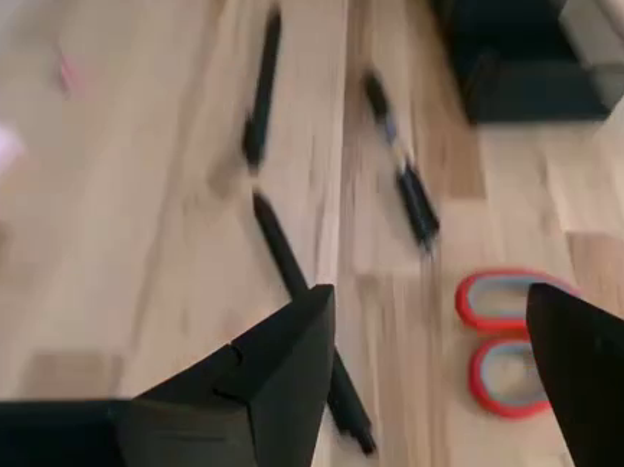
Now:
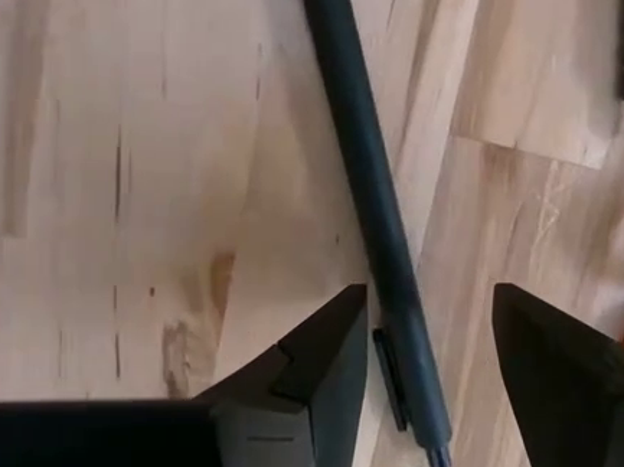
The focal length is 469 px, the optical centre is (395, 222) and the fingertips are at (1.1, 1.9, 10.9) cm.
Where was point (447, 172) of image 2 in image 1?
[340, 293]
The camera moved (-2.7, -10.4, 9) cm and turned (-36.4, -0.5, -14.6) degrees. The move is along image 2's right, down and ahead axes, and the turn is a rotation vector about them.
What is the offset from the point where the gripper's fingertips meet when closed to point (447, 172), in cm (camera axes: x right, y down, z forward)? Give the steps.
In image 1: (340, 293)
Lens distortion: small
Without the rotation = (340, 293) rotated by (36.4, 0.5, 14.6) degrees = (362, -41)
Shift in y = -41 - 172 = -213 px
Pixels from centre = -41 - 222 = -263 px
Depth = (focal length × move down - pixels from centre × move ahead) / shift = (469 × (-10.4) - (-263) × 9) / (-213) = (-4877.6 - (-2367)) / (-213) = -2510.6 / (-213) = 11.8 cm
Right of the camera = (x - centre x) × depth / focal length = (447 - 395) × 11.8 / 469 = 1.3 cm
Down from the camera = (y - centre y) × depth / focal length = (172 - 222) × 11.8 / 469 = -1.3 cm
From the fingertips = (right, down, depth) - fingertips = (1.3, -1.3, 11.8) - (1.1, 1.9, 10.9) = (0.2, -3.2, 0.9) cm
Between the fingers? no
